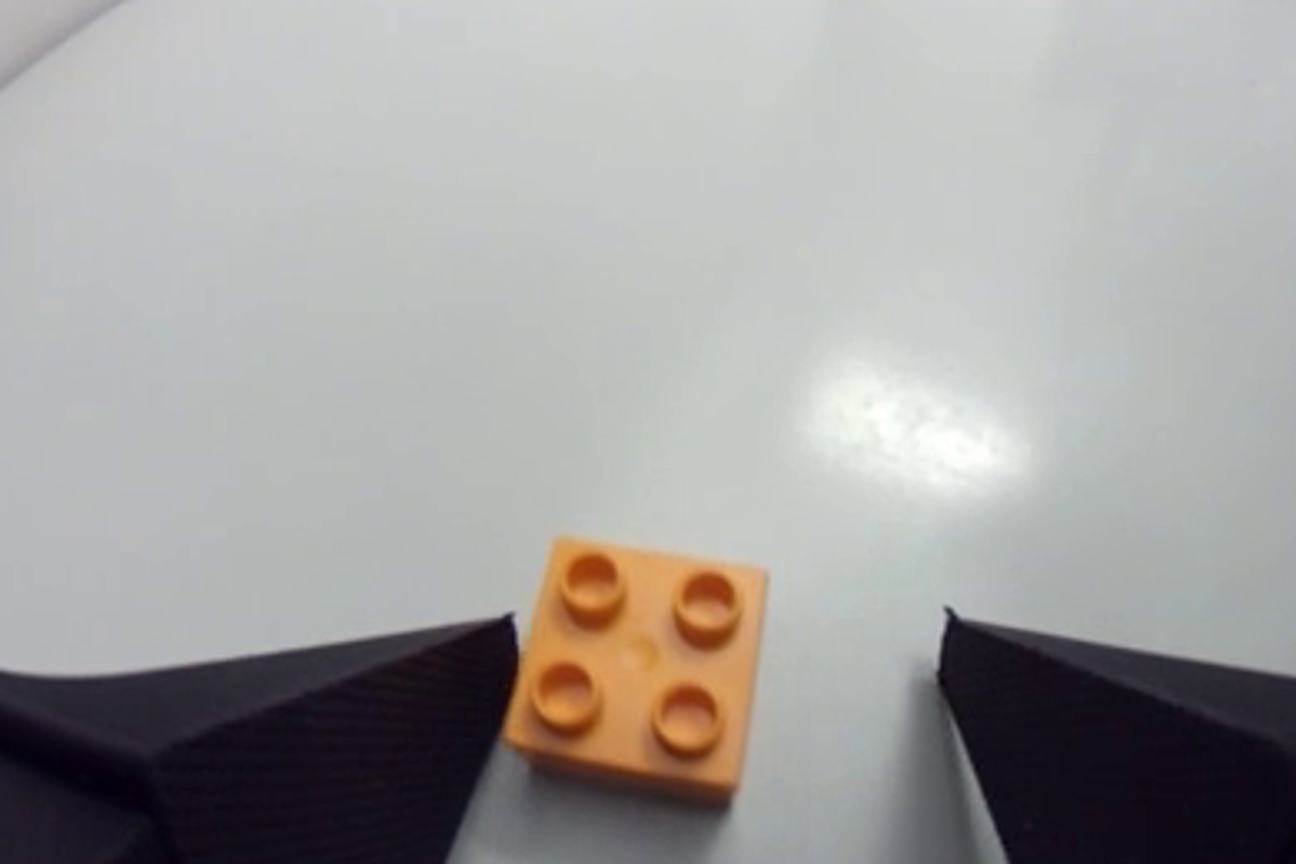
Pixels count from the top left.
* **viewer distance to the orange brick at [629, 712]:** 9cm
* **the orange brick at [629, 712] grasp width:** 3cm
